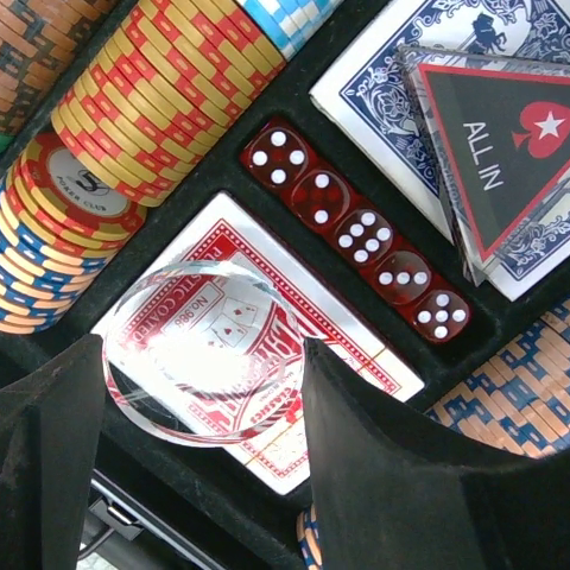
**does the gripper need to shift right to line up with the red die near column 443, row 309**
Yes.

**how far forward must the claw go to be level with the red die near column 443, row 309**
0.016 m.

